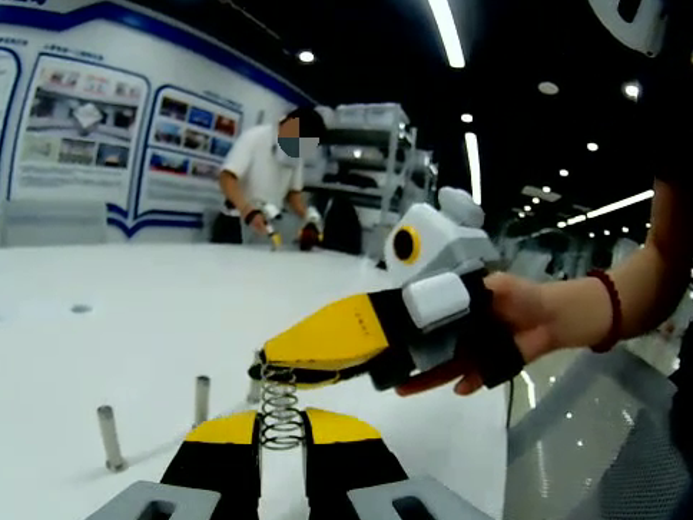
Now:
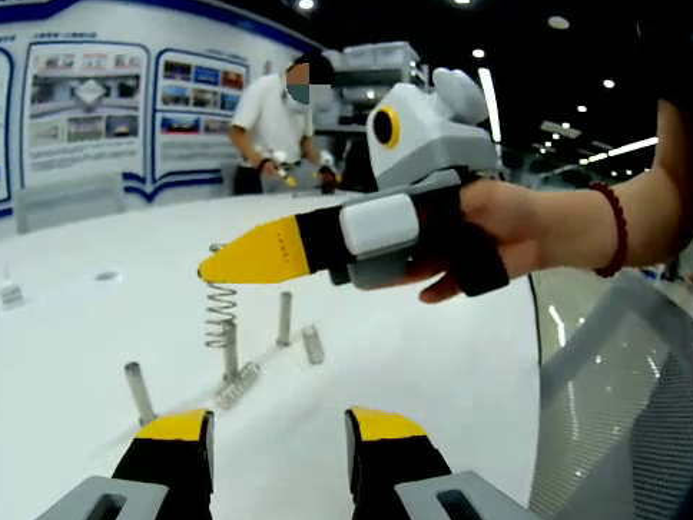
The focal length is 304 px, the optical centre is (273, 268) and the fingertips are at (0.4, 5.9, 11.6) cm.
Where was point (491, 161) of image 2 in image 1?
[493, 253]
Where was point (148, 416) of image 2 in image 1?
[115, 460]
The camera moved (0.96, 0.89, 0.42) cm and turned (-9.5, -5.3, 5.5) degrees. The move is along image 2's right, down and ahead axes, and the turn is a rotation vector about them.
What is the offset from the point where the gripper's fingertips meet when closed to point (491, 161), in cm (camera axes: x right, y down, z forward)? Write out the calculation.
Same point in image 1: (493, 253)
Lens distortion: too large to triangulate
Depth ≈ 13.4 cm
Right of the camera ≈ 12.6 cm
Down from the camera ≈ -6.2 cm
Offset = (right, down, depth) - fingertips = (12.6, -6.2, 13.4) - (0.4, 5.9, 11.6) = (12.2, -12.1, 1.8) cm
Is that point where the fingertips would close? no
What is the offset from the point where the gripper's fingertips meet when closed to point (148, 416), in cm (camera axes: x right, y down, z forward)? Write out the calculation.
Same point in image 1: (115, 460)
Lens distortion: too large to triangulate
Depth ≈ 19.2 cm
Right of the camera ≈ -9.3 cm
Down from the camera ≈ 10.9 cm
Offset = (right, down, depth) - fingertips = (-9.3, 10.9, 19.2) - (0.4, 5.9, 11.6) = (-9.7, 5.0, 7.6) cm
Is that point where the fingertips would close? no
